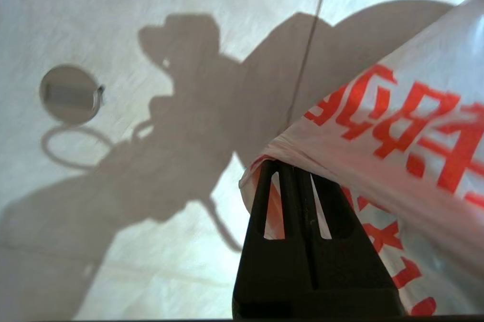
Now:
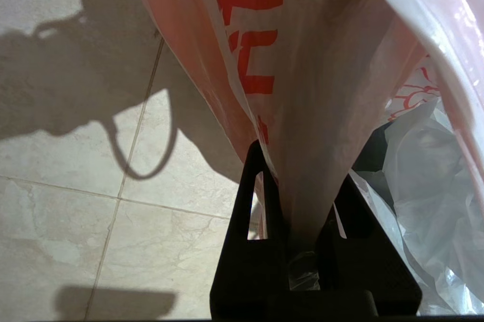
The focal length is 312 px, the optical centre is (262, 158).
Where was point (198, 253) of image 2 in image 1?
out of view
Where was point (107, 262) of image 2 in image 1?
out of view
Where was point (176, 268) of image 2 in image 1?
out of view
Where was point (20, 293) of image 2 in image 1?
out of view
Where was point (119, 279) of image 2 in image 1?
out of view
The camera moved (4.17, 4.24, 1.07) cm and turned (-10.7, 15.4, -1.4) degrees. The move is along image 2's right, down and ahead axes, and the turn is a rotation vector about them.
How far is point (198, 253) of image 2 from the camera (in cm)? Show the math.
In image 1: out of view, so can't triangulate
Estimated depth ≈ 42.6 cm
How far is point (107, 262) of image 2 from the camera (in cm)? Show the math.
In image 1: out of view, so can't triangulate
Estimated depth ≈ 39.7 cm
